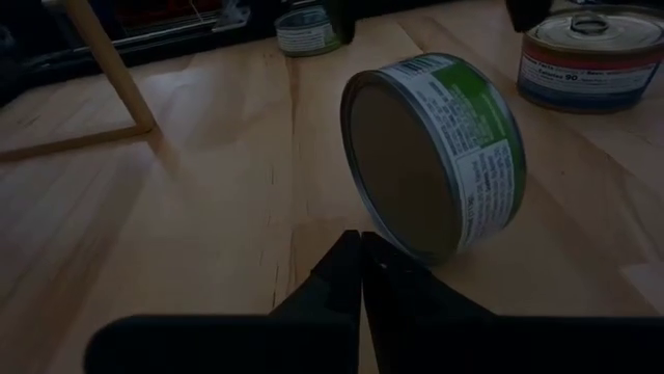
**Can you tell how far pixel column 451, row 131 is from the camera (centimetres)?**
9.9

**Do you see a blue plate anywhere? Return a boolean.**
False

